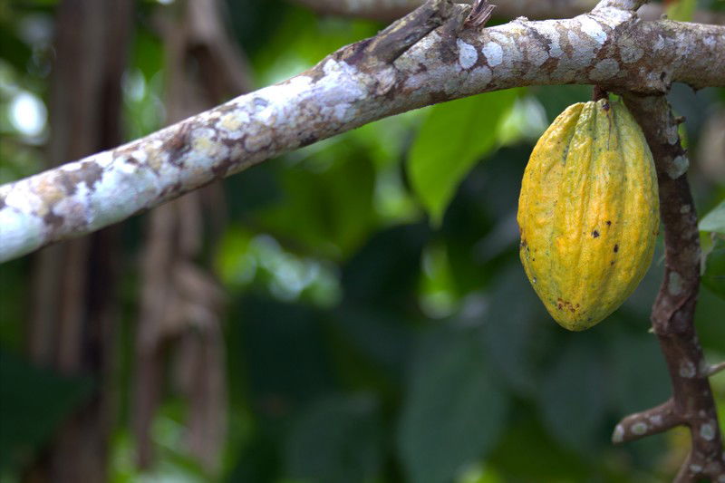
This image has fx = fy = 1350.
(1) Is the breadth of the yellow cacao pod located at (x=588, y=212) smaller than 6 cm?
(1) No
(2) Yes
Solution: 1
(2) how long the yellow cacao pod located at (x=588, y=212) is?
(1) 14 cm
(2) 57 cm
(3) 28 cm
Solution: 1
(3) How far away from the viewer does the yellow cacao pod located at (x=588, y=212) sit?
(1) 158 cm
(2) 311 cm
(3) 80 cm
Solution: 3
